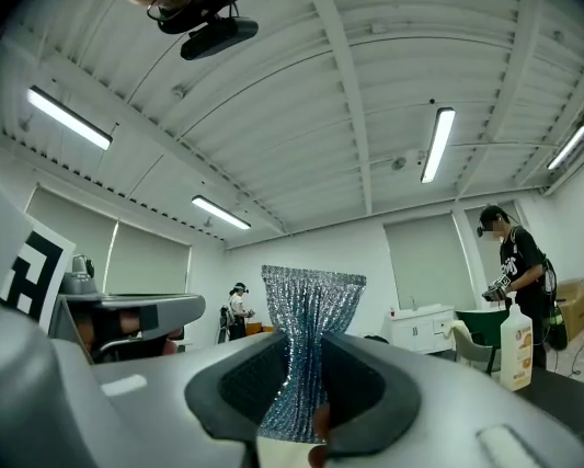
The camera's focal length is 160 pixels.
Of the point at (x=307, y=150) and the point at (x=446, y=273), the more remote from the camera is the point at (x=446, y=273).
In the real scene, the point at (x=427, y=284) and the point at (x=237, y=218) are separated by 3.40 m, point to point.
As the crow flies, the point at (x=307, y=150) to the point at (x=323, y=123) is 0.39 m.
Measured from the camera, the closer of the point at (x=237, y=218) and the point at (x=371, y=169) is the point at (x=371, y=169).
Measured from the camera, the point at (x=323, y=123) is 1.54 m away.
The distance from the camera to the point at (x=377, y=180) is 2.31 m.
The depth of the point at (x=427, y=284) is 2.22 m.
